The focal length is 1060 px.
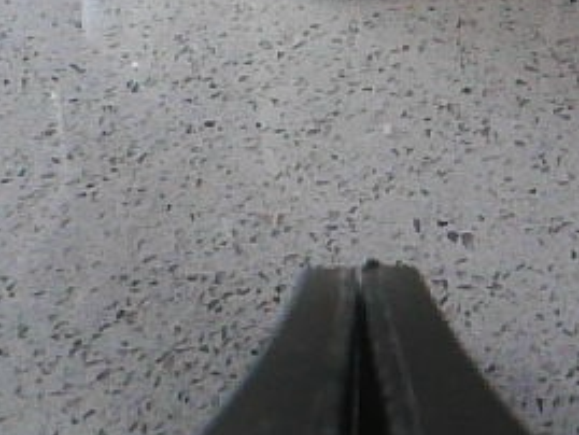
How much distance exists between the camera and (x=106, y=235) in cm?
25.8

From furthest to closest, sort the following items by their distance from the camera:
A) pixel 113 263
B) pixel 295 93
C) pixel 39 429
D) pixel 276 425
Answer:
pixel 295 93
pixel 113 263
pixel 39 429
pixel 276 425

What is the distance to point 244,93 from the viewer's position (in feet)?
0.934

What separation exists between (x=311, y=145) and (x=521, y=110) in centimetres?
5.5

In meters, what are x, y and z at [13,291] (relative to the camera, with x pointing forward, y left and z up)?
(0.250, 0.062, -0.016)

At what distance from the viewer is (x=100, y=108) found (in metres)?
0.286

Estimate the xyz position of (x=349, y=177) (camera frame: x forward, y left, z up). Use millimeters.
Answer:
(261, -15, 10)

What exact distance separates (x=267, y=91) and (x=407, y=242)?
0.063 m

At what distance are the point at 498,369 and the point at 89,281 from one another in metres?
0.094

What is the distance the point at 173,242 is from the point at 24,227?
0.037 m

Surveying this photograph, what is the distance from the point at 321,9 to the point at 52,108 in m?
0.080

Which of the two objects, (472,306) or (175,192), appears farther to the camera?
(175,192)

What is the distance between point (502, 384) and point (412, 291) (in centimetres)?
12.1

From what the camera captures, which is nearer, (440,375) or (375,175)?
(440,375)

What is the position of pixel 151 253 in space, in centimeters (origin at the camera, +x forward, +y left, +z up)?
(25.3, 3.2, -0.8)

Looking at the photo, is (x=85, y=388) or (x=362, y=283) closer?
(x=362, y=283)

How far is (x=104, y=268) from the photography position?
9.90 inches

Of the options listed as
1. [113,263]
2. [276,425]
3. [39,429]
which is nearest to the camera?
[276,425]

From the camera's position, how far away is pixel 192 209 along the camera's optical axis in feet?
0.852

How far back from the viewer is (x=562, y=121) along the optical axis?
266mm

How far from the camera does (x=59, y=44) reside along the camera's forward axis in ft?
1.000

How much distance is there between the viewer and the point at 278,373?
9.1 centimetres

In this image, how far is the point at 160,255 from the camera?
252mm
